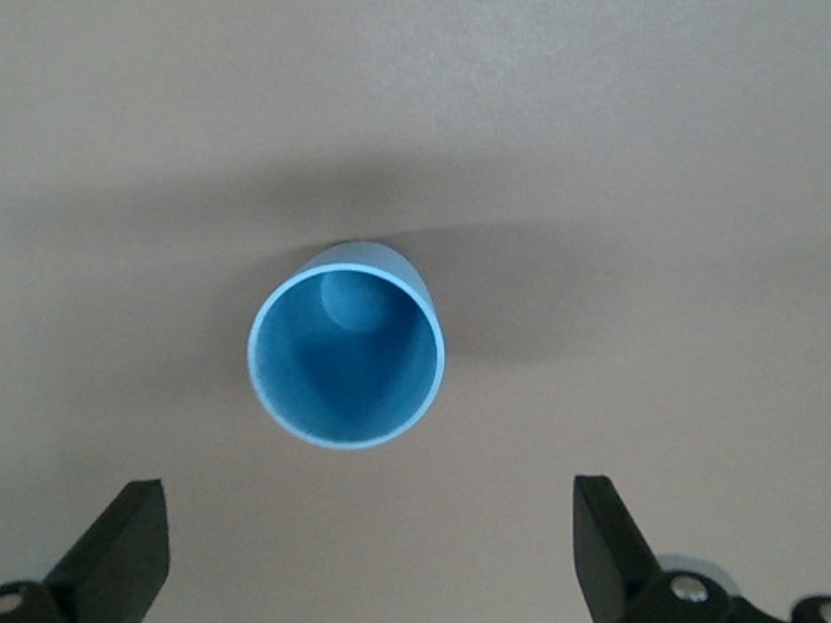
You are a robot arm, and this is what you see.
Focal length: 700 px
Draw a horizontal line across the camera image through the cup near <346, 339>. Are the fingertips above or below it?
In the camera image, the fingertips are below the cup near <346, 339>.
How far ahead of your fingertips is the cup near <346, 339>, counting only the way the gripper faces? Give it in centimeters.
21.5 centimeters in the pointing direction.
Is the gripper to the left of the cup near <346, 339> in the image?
nope
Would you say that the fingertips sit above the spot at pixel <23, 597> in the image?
Yep.
